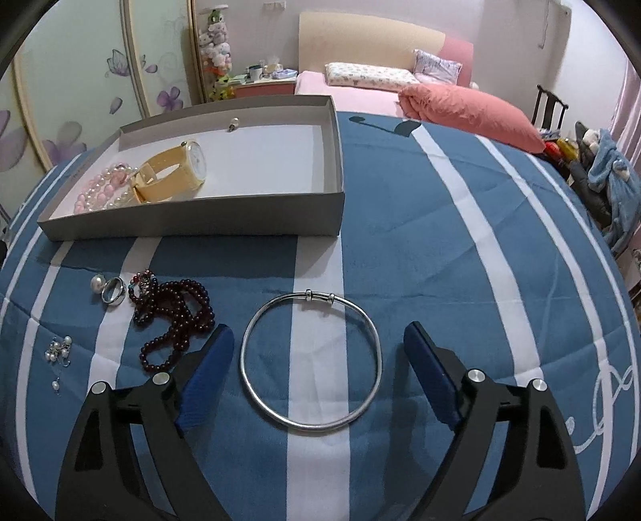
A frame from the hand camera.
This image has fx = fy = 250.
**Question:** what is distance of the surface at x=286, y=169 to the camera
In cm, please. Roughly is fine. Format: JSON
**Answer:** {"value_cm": 20}

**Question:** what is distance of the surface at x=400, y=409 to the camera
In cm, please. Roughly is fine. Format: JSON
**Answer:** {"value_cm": 10}

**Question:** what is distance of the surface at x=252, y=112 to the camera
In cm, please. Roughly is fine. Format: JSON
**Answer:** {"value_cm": 26}

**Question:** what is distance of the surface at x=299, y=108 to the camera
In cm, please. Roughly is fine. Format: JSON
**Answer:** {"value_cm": 26}

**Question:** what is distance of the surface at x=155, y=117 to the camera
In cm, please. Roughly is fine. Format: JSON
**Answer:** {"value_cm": 25}

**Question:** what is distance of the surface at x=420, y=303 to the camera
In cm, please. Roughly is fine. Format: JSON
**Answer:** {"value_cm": 13}

